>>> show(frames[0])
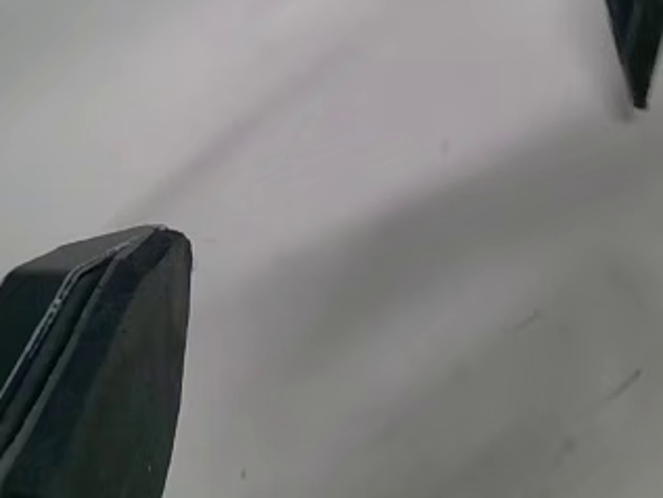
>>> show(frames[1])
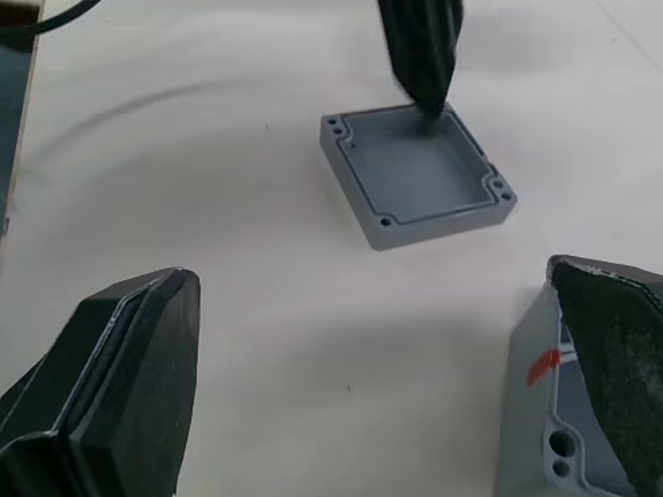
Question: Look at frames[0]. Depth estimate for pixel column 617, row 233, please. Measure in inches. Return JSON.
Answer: {"result_in": 6.9}

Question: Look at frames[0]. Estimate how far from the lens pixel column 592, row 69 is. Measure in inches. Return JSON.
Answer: {"result_in": 7.7}

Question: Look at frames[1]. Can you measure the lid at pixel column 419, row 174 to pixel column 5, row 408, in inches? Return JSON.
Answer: {"result_in": 8.5}

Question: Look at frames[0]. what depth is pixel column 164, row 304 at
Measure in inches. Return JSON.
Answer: {"result_in": 3.5}

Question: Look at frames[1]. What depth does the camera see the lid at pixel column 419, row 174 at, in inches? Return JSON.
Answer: {"result_in": 9.9}

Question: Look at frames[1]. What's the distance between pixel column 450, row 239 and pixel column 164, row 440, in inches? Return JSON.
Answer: {"result_in": 7.1}

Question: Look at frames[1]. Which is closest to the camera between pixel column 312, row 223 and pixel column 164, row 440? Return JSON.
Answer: {"result": "pixel column 164, row 440"}

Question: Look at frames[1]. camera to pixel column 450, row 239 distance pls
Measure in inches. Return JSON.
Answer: {"result_in": 9.2}

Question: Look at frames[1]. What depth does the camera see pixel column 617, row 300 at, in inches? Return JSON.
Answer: {"result_in": 3.2}

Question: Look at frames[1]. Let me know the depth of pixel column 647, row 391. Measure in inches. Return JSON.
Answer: {"result_in": 2.9}

